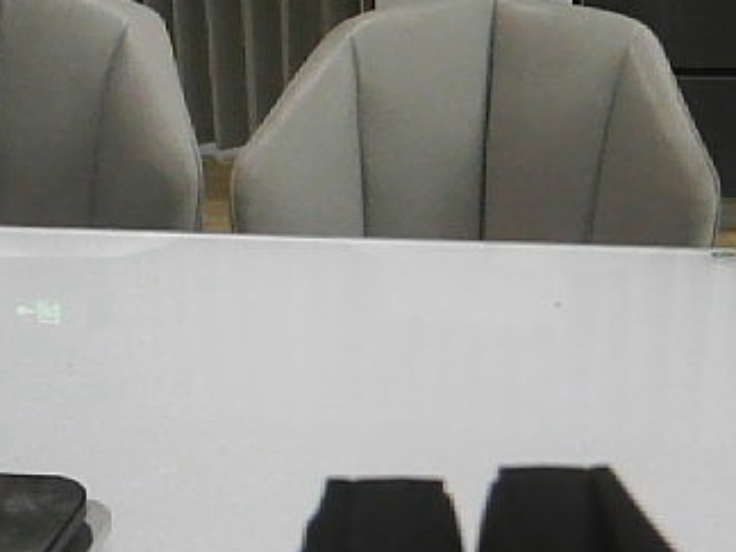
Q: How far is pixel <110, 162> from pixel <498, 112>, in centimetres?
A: ~40.3 centimetres.
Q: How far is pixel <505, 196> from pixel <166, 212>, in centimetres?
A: ~34.5 centimetres.
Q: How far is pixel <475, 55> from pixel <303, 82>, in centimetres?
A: ~18.5 centimetres.
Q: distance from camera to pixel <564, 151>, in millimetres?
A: ~1126 millimetres.
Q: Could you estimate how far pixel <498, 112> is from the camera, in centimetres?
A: ~116.2 centimetres.
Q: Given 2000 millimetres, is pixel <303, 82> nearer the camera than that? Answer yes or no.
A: Yes.
